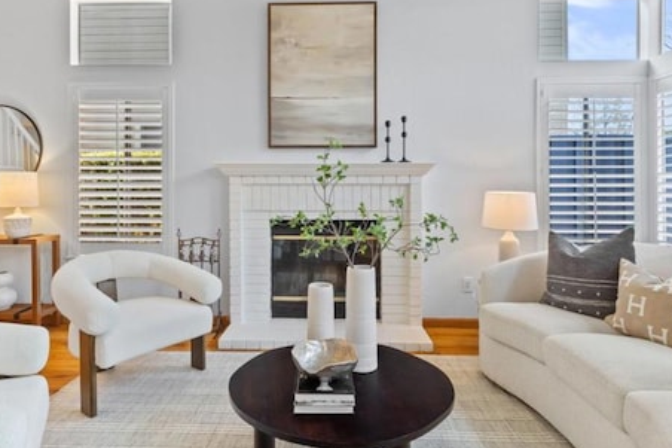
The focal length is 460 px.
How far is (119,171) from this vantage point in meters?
3.74

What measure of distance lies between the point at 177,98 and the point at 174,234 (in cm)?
113

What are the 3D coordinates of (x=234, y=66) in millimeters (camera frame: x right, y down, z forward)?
(-849, -1309, 3706)

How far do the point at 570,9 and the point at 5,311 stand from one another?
5162 millimetres

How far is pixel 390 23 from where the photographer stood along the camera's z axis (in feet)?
12.1

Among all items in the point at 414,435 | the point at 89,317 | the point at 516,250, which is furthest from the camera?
the point at 516,250

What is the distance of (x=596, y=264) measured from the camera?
2.54 m

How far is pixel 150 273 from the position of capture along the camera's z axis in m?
2.93

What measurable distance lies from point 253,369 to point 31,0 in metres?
3.72

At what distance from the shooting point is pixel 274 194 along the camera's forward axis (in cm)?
363

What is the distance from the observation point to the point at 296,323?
3.69 m

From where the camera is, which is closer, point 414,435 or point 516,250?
point 414,435

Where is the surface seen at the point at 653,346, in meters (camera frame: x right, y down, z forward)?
(1.38, 0.53, 2.07)

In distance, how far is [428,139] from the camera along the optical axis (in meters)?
3.75

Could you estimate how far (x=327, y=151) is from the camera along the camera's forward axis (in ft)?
12.1

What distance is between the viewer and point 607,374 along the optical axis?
5.88 feet

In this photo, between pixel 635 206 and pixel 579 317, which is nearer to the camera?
pixel 579 317

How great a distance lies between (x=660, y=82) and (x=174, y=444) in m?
4.14

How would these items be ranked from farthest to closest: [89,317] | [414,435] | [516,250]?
[516,250]
[89,317]
[414,435]

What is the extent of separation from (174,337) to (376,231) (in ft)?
4.61

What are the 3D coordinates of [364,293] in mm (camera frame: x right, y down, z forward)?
(121, 296, 1986)

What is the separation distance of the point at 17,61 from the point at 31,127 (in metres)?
0.57

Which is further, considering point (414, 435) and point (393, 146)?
point (393, 146)
